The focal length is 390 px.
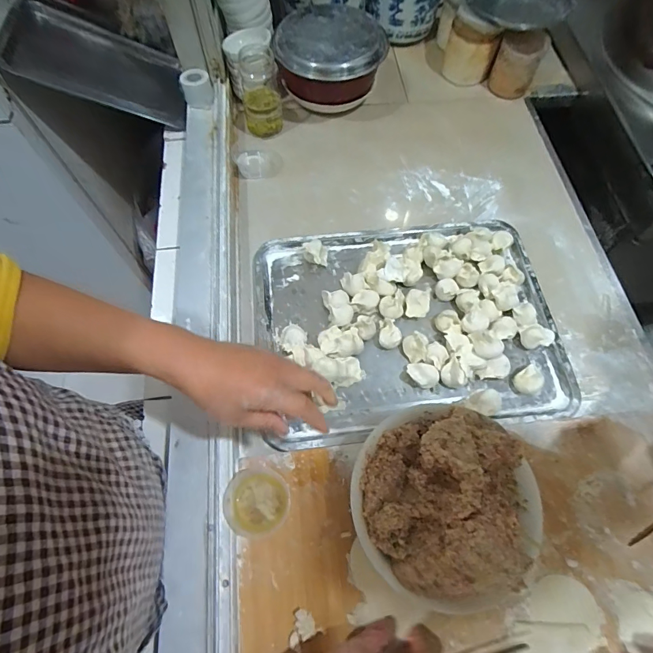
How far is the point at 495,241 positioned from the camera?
2.082 feet

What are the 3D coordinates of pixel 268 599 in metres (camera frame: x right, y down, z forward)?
(-0.063, 0.296, 0.428)

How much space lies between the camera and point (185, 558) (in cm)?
41.9

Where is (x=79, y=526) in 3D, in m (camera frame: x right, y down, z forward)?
(-0.170, 0.137, 0.271)

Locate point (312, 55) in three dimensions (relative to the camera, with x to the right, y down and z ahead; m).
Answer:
(-0.023, -0.449, 0.653)

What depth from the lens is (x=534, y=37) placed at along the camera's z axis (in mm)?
742

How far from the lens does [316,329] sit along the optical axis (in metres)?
0.590

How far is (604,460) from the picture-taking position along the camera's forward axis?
0.491 meters

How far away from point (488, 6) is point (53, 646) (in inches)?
44.06

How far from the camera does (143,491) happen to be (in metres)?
0.381

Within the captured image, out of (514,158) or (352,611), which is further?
(514,158)

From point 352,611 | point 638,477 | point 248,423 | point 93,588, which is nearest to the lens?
point 93,588

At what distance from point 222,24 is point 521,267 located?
738 mm

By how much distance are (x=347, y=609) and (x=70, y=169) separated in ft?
3.031

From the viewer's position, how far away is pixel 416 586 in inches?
14.27

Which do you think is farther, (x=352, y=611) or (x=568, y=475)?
(x=568, y=475)

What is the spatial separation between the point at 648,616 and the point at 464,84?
92.4 cm

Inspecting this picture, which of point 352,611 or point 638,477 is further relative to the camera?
point 638,477

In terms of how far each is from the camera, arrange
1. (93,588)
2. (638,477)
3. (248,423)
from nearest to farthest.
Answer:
(93,588) < (248,423) < (638,477)

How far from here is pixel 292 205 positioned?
68.3 centimetres

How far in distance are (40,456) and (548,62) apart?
1.108 meters

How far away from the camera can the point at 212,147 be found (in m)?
0.659

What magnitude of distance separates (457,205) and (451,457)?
1.579ft
